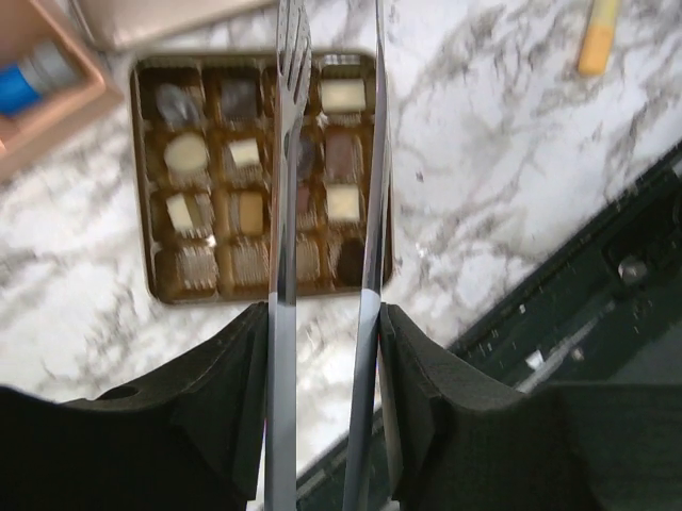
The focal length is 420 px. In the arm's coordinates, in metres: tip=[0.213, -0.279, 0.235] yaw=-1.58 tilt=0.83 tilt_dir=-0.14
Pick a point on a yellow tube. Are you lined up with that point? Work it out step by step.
Yellow tube: pixel (598, 43)
Going straight down, the gripper lands at: (299, 269)
Gap right in the image ~ 0.267 m
Gap up in the image ~ 0.204 m
Image right, in the arm's axes = (cos(yaw), sin(yaw)) = (cos(-1.58), sin(-1.58)) = (-0.009, -1.000)
Image up, in the arm's axes = (-sin(yaw), cos(yaw)) = (1.000, -0.009)
Move = gap right * image right + gap up * image up = 0.267 * (-0.009, -1.000) + 0.204 * (1.000, -0.009) = (0.202, -0.269) m
Goal = tip + move = (0.213, -0.279) + (0.202, -0.269) = (0.415, -0.548) m
Distance to move = sqrt(0.202**2 + (-0.269)**2) = 0.336 m
Lined up (within 0.02 m)? 0.336 >= 0.02, so no
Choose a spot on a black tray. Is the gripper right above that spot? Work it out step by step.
Black tray: pixel (595, 314)
Going straight down, the gripper lands at: (299, 269)
Gap right in the image ~ 0.293 m
Gap up in the image ~ -0.047 m
Image right, in the arm's axes = (cos(yaw), sin(yaw)) = (cos(-1.58), sin(-1.58)) = (-0.009, -1.000)
Image up, in the arm's axes = (-sin(yaw), cos(yaw)) = (1.000, -0.009)
Move = gap right * image right + gap up * image up = 0.293 * (-0.009, -1.000) + (-0.047) * (1.000, -0.009) = (-0.050, -0.293) m
Goal = tip + move = (0.213, -0.279) + (-0.050, -0.293) = (0.163, -0.572) m
Distance to move = sqrt((-0.050)**2 + (-0.293)**2) = 0.297 m
Lined up (within 0.02 m)? 0.297 >= 0.02, so no
